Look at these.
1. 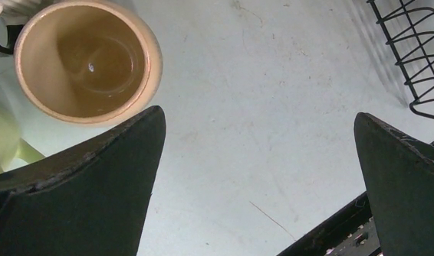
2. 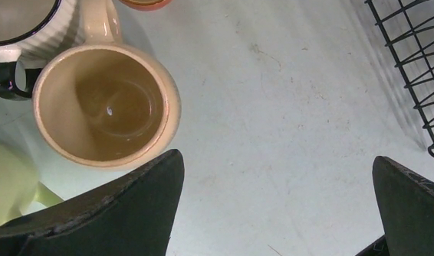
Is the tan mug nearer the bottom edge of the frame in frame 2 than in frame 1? Yes.
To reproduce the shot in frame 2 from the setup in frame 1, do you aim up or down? Up.
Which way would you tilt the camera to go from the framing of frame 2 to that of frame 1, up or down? Down.
